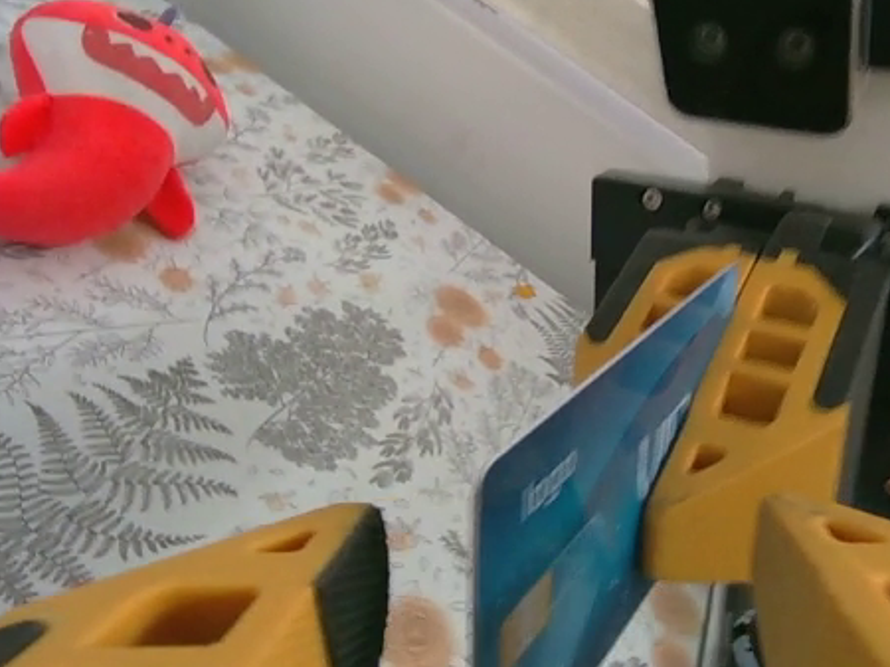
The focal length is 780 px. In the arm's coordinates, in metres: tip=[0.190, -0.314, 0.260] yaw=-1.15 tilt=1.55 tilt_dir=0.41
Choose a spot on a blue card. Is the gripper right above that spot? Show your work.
Blue card: pixel (556, 582)
Going straight down, the gripper lands at: (559, 547)
Error right in the picture ≈ 0.004 m
Error up in the picture ≈ 0.002 m
Picture right, in the arm's axes = (cos(yaw), sin(yaw)) = (cos(-1.15), sin(-1.15)) = (0.408, -0.913)
Picture up, in the arm's axes = (-sin(yaw), cos(yaw)) = (0.913, 0.408)
Move = error right · picture right + error up · picture up = 0.004 · (0.408, -0.913) + 0.002 · (0.913, 0.408) = (0.003, -0.003) m
Goal = tip + move = (0.190, -0.314) + (0.003, -0.003) = (0.193, -0.317) m
Length of the move = √(0.003² + (-0.003)²) = 0.004 m
Lined up (within 0.02 m)? 0.004 < 0.02, so yes
